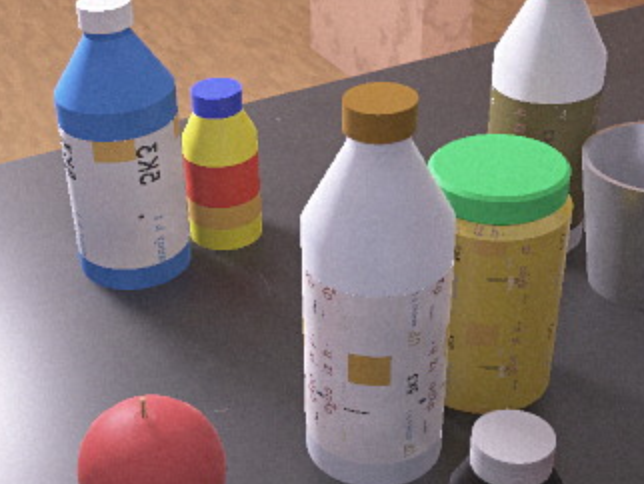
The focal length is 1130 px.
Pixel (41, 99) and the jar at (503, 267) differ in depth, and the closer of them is the jar at (503, 267).
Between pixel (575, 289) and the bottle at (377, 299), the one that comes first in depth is the bottle at (377, 299).
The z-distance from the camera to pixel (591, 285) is 67 cm.
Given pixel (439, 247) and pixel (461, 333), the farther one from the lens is pixel (461, 333).
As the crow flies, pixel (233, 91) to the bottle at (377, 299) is 24 cm.
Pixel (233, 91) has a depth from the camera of 67 cm.
